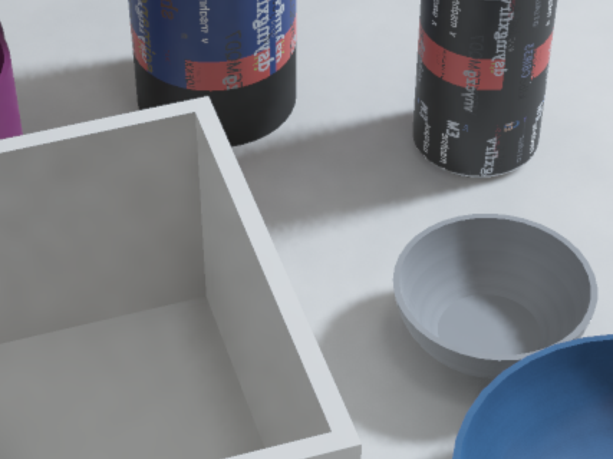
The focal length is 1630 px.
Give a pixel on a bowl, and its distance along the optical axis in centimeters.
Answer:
(493,291), 78.8 centimeters

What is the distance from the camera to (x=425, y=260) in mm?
776

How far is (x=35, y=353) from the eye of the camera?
29.95 inches

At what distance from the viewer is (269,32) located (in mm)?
829

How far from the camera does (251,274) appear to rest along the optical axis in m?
0.66

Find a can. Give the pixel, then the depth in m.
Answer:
(484, 45), 0.786 m

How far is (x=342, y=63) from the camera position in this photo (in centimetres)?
91.9

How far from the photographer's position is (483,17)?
77.5 centimetres

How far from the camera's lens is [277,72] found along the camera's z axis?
33.58 inches
